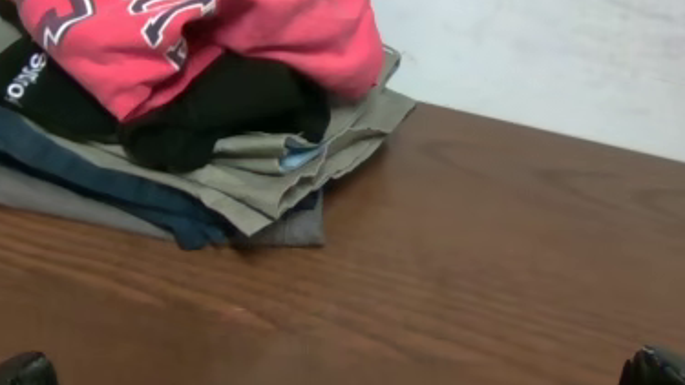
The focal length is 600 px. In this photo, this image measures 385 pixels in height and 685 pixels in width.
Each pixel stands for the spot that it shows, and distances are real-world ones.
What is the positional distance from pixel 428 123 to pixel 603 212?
17.8 cm

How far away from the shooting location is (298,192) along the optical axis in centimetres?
35.8

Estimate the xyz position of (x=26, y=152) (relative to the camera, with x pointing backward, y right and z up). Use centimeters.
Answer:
(-34.8, -18.7, 2.4)

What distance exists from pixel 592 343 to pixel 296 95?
23.7cm

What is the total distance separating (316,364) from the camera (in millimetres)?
312

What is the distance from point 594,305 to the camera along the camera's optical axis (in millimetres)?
397

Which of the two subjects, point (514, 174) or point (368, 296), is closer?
point (368, 296)

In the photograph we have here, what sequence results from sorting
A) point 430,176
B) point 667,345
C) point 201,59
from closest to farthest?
point 201,59 < point 667,345 < point 430,176

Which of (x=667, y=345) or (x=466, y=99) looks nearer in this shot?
(x=667, y=345)

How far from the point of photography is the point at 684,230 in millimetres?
503

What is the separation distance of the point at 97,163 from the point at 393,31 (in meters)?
0.338

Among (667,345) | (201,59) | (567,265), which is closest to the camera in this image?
(201,59)

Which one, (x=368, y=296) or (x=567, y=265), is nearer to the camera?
(x=368, y=296)

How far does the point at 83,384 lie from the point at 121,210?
0.385ft

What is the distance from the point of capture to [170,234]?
0.367 metres

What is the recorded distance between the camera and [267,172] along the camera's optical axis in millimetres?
354

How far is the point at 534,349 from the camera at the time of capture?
13.87 inches

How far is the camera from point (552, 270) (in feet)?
1.374

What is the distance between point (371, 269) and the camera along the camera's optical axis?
0.383 metres

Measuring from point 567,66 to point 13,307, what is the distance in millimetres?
515

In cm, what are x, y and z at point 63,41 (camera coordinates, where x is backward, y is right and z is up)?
(-30.8, -14.7, 8.0)

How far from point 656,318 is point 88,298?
0.355 meters

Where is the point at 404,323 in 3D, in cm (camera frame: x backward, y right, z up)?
(-34.8, 3.6, -7.6)
